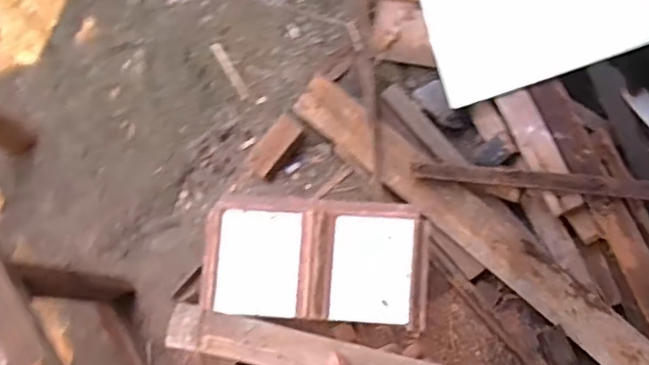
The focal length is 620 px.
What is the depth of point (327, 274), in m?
1.034
